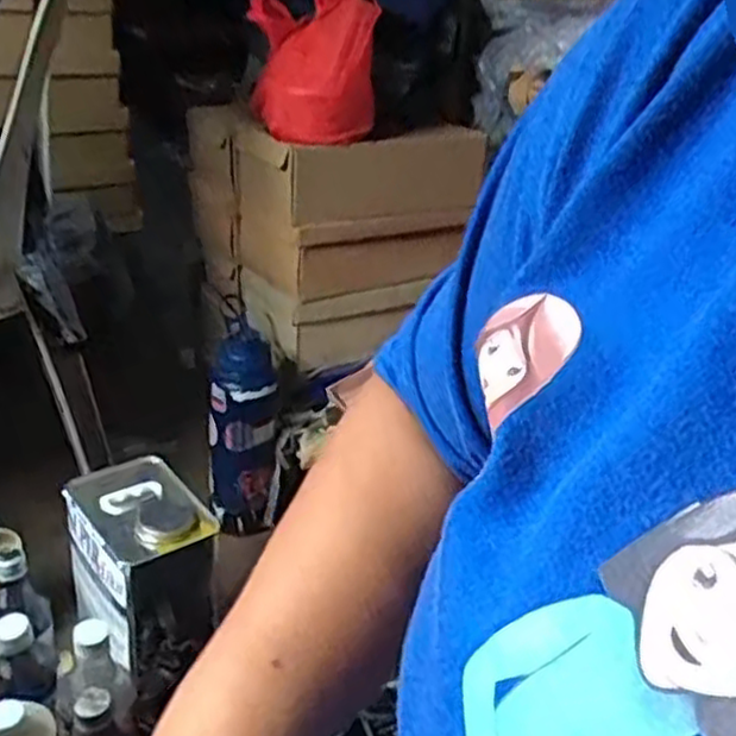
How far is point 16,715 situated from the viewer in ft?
2.350

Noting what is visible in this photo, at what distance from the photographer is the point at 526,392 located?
0.212 m

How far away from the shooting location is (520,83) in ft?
3.752

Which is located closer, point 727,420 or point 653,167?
point 727,420

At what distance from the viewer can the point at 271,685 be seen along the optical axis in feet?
0.981

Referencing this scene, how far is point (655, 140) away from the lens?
0.679 feet

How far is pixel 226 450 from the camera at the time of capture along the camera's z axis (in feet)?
3.615

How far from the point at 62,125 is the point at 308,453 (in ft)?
3.307

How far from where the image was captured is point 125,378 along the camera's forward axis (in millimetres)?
1357

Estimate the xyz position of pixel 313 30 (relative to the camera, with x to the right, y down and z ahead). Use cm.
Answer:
(-6.9, -42.9, 105.9)

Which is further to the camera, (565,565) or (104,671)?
(104,671)

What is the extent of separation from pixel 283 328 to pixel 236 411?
0.210 metres

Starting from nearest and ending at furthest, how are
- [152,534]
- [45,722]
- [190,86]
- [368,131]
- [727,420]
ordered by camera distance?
[727,420]
[45,722]
[152,534]
[368,131]
[190,86]

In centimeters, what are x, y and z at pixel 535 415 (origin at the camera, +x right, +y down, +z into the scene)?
(4.1, 1.2, 20.7)

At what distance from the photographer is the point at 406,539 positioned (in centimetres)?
33.7

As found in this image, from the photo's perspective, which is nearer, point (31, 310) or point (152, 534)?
point (152, 534)

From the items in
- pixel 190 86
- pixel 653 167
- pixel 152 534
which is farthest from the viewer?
pixel 190 86

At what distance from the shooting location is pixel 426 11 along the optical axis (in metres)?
1.125

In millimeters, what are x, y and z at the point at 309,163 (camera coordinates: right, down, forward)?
(-77, -269, 1100)

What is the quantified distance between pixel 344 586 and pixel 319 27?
0.884 metres

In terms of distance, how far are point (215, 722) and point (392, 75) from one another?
955 mm

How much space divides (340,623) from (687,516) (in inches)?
6.90

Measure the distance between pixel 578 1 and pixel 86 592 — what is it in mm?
860
